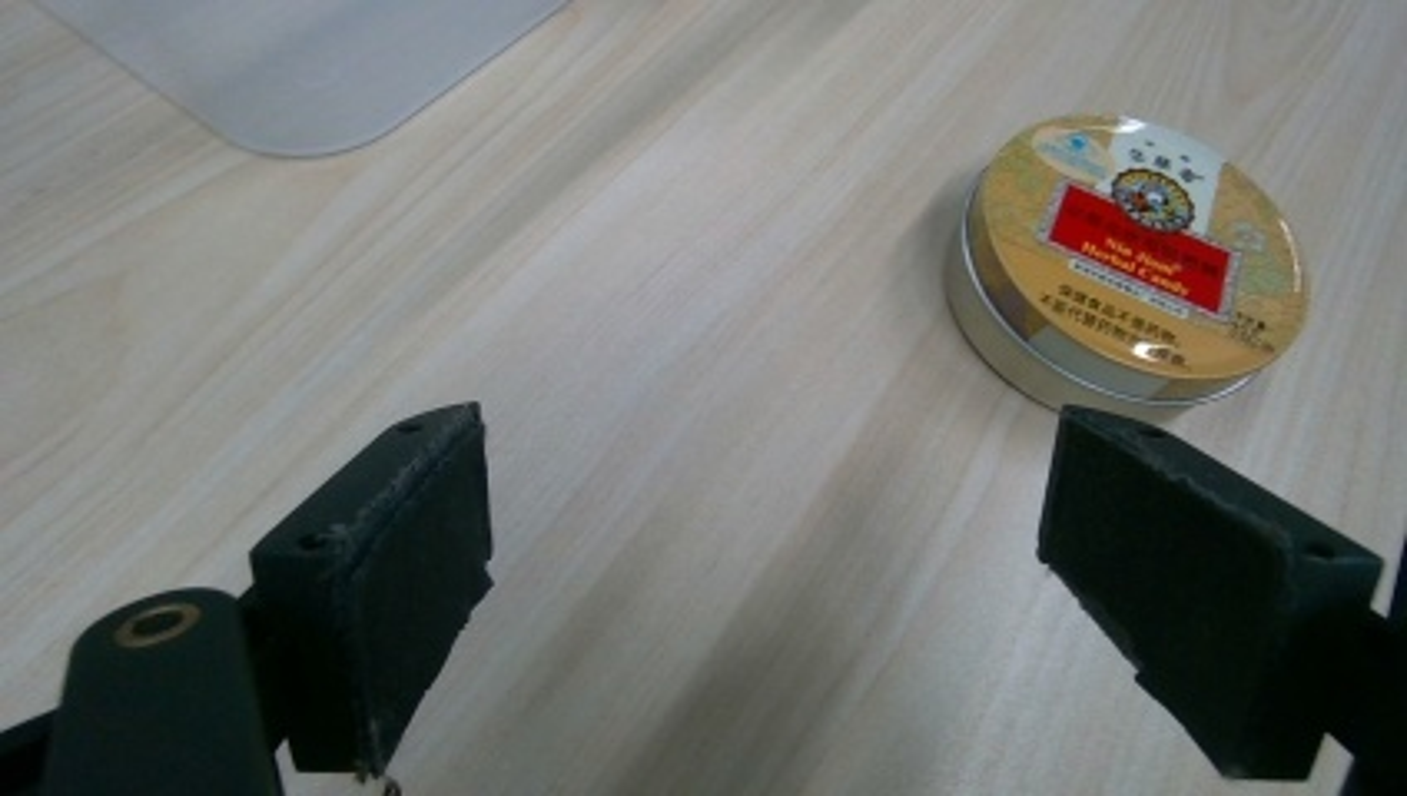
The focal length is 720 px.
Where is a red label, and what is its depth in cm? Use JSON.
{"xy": [1169, 260], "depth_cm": 14.7}
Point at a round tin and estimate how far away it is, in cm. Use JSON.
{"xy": [1129, 293], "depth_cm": 14.3}
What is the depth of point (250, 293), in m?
0.155
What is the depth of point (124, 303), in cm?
15.2
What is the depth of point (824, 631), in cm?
13.4
